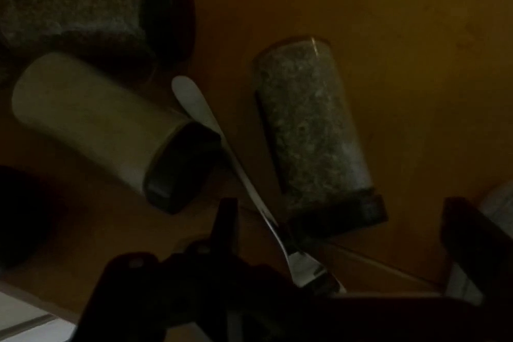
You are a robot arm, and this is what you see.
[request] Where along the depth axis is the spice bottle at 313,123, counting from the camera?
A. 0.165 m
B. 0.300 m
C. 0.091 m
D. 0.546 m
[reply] A
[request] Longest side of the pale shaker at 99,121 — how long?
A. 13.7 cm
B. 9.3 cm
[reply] B
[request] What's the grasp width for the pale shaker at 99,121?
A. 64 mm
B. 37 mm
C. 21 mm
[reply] B
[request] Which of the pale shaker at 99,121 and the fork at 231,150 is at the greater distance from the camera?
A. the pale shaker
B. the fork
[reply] B
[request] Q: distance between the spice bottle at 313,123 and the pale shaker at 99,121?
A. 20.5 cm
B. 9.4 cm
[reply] B
